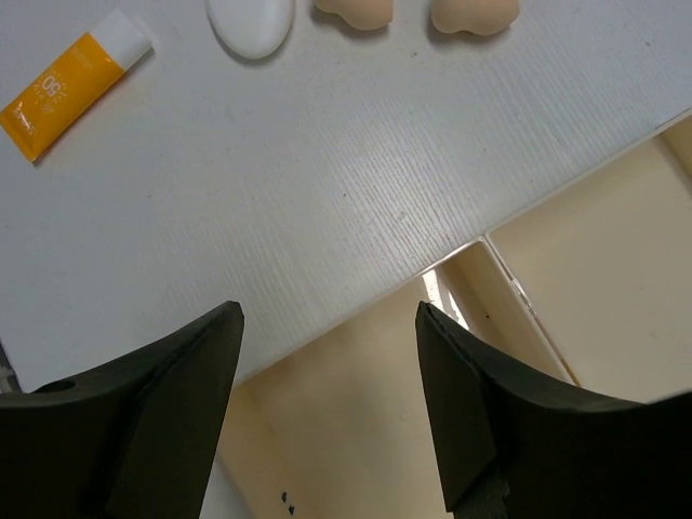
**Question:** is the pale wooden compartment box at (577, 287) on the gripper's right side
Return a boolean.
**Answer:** true

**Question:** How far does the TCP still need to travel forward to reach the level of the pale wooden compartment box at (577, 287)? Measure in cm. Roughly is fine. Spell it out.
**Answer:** eight centimetres

